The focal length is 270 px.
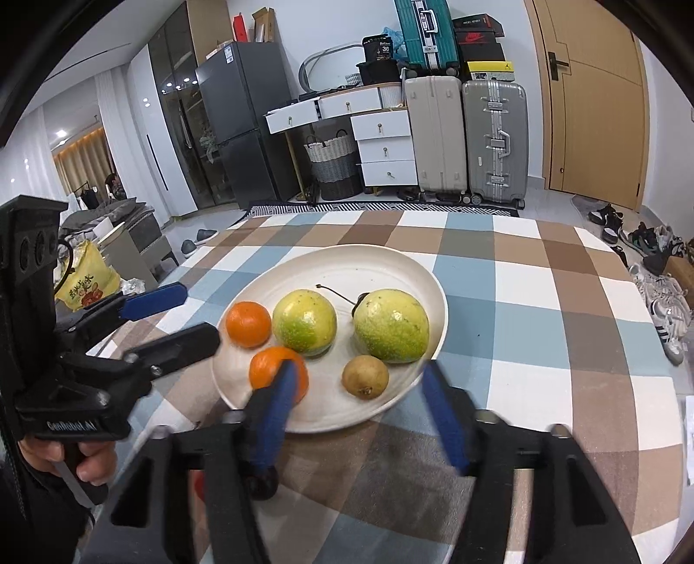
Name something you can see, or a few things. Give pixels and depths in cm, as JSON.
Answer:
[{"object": "small brown kiwi", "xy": [365, 375], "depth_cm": 15.6}]

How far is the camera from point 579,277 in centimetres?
21.4

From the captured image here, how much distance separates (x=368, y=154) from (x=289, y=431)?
1.639 meters

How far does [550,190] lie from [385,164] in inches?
48.23

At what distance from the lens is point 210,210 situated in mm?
2486

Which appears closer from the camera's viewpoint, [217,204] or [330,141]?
[330,141]

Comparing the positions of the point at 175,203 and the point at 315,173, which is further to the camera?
the point at 175,203

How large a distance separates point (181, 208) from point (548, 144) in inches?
149.45

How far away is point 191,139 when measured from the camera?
6.104 ft

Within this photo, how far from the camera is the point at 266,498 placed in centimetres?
12.3

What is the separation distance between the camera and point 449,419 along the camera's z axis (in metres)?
0.081

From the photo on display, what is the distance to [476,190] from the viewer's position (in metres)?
1.325

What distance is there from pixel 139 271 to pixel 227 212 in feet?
5.040

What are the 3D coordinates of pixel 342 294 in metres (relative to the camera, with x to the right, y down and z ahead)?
(-0.017, -0.006, 0.255)

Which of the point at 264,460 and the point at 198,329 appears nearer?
the point at 264,460

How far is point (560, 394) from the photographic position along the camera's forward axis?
0.139 metres

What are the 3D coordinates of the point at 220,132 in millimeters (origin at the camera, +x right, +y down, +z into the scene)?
(-1148, -1379, 1644)

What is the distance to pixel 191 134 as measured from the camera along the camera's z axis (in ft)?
5.977
